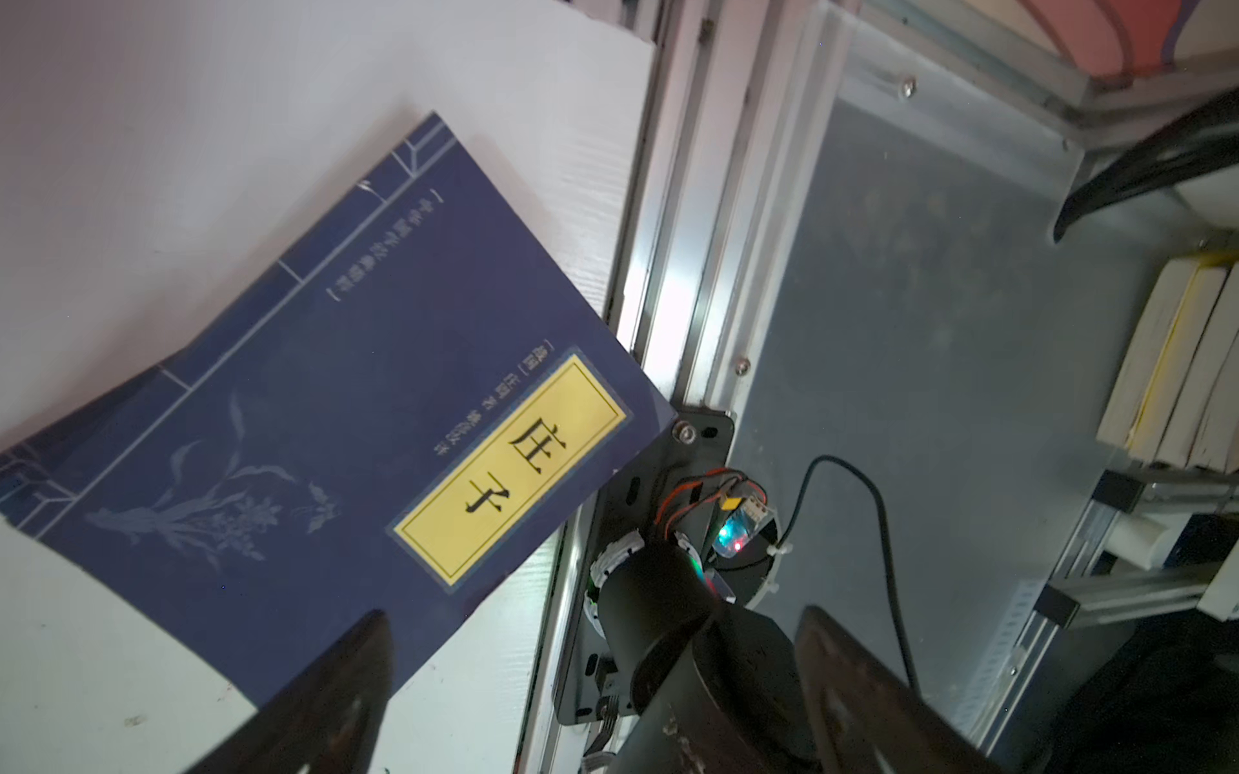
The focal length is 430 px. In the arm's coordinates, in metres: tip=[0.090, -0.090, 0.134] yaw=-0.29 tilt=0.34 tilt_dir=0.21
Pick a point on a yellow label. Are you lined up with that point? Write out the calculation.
Yellow label: pixel (570, 415)
Spot straight below the gripper: (536, 453)
Gap right in the picture ~ 0.014 m
Gap up in the picture ~ 0.013 m
Picture right, in the arm's axes = (cos(yaw), sin(yaw)) = (cos(-0.29), sin(-0.29)) = (0.958, -0.286)
Picture up, in the arm's axes = (-sin(yaw), cos(yaw)) = (0.286, 0.958)
Move = gap right * picture right + gap up * picture up = 0.014 * (0.958, -0.286) + 0.013 * (0.286, 0.958) = (0.017, 0.008) m
Target = tip + move = (0.090, -0.090) + (0.017, 0.008) = (0.107, -0.082) m
Distance to move = sqrt(0.017**2 + 0.008**2) = 0.019 m
Lined up (within 0.02 m)? 0.019 < 0.02, so yes
